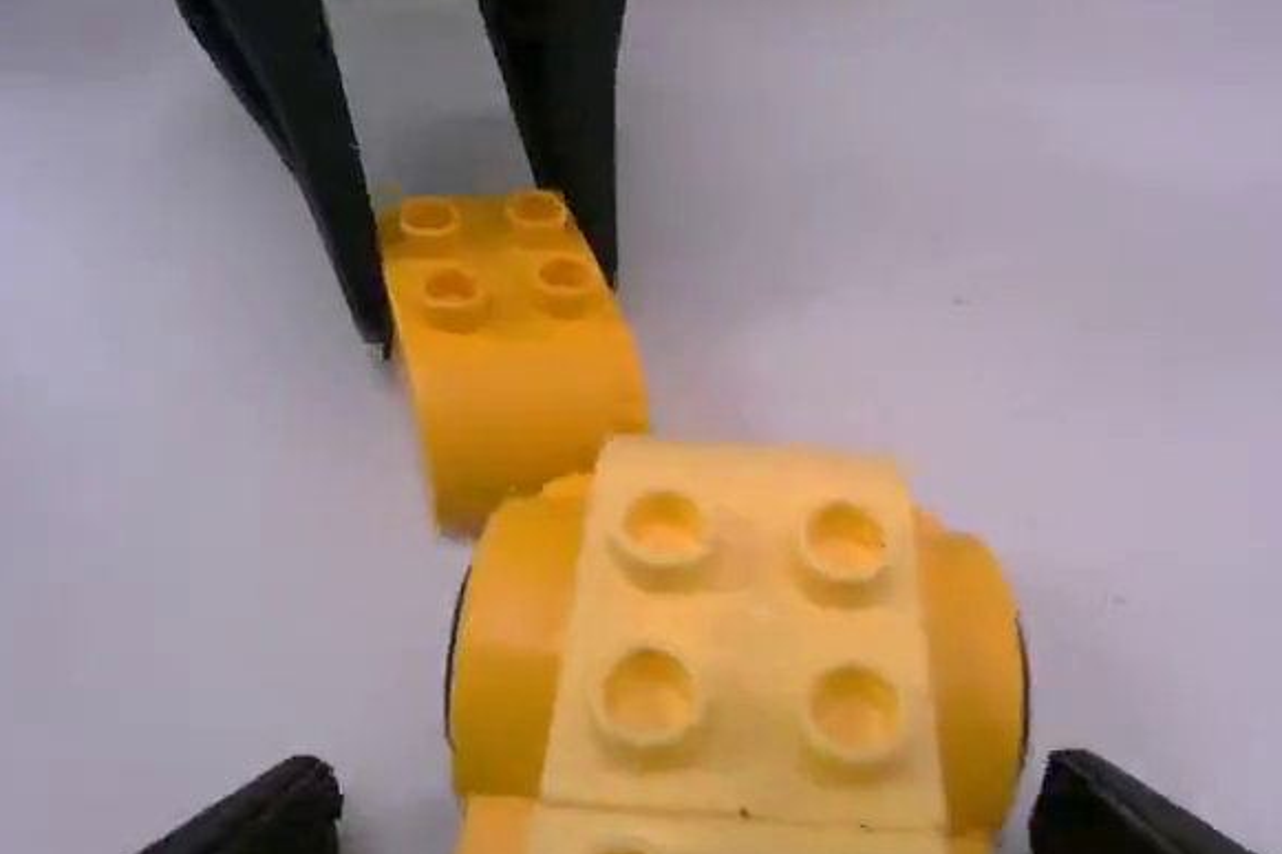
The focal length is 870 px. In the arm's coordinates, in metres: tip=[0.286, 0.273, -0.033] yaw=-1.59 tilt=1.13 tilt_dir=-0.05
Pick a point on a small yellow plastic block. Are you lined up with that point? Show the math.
Small yellow plastic block: at (519, 365)
Going straight down, the gripper lands at: (693, 804)
Offset right in the image ~ -0.024 m
Offset up in the image ~ 0.057 m
Image right, in the arm's axes = (cos(yaw), sin(yaw)) = (cos(-1.59), sin(-1.59)) = (-0.019, -1.000)
Image up, in the arm's axes = (-sin(yaw), cos(yaw)) = (1.000, -0.019)
Move = offset right * image right + offset up * image up = -0.024 * (-0.019, -1.000) + 0.057 * (1.000, -0.019) = (0.057, 0.023) m
Target = tip + move = (0.286, 0.273) + (0.057, 0.023) = (0.343, 0.296) m
Distance to move = sqrt(0.057**2 + 0.023**2) = 0.061 m
Lined up (within 0.02 m)? 0.061 >= 0.02, so no
